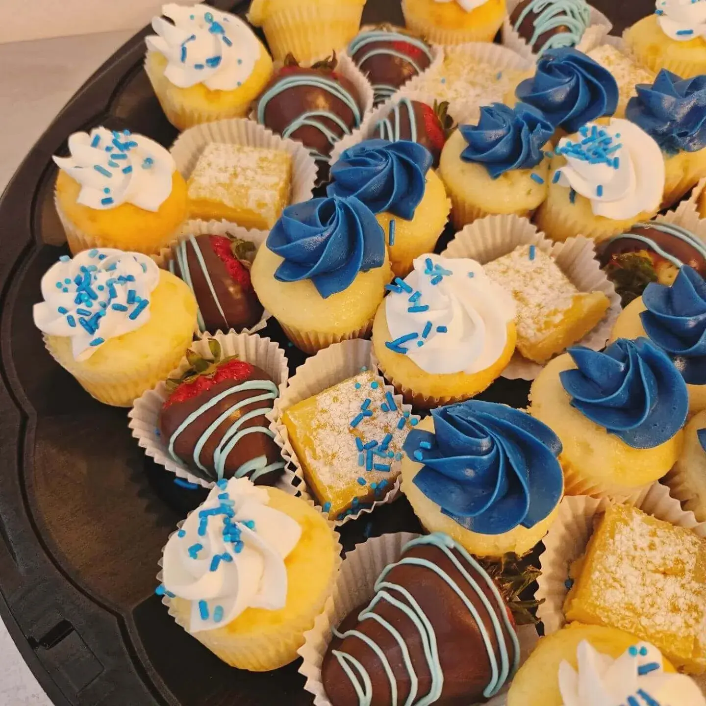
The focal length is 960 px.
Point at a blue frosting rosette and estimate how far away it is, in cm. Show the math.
Location: (489, 466)
Edge pixels: (408, 436), (561, 492)
Apparent size = √((561 − 408)² + (492 − 436)²) = 163 px
Actual size ≈ 4.2 cm
Distance = focal length × actual size ÷ apparent size = 960 × 4.2 ÷ 163 = 24.7 cm
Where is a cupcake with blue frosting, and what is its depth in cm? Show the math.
Location: (613, 415)
Edge pixels: (603, 351), (625, 495)
Apparent size = √((625 − 603)² + (495 − 351)²) = 146 px
Actual size ≈ 3.9 cm
Distance = focal length × actual size ÷ apparent size = 960 × 3.9 ÷ 146 = 25.6 cm
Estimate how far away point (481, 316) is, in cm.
28.1
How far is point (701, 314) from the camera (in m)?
0.27
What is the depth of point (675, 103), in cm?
31.8
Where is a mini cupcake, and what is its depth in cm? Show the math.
Location: (250, 574)
Edge pixels: (230, 664), (269, 488)
Apparent size = √((269 − 230)² + (664 − 488)²) = 180 px
Actual size ≈ 4.5 cm
Distance = focal length × actual size ÷ apparent size = 960 × 4.5 ÷ 180 = 24.0 cm
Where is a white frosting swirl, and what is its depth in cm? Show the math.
Location: (230, 556)
Edge pixels: (190, 630), (265, 491)
Apparent size = √((265 − 190)² + (630 − 491)²) = 158 px
Actual size ≈ 4.0 cm
Distance = focal length × actual size ÷ apparent size = 960 × 4.0 ÷ 158 = 24.3 cm
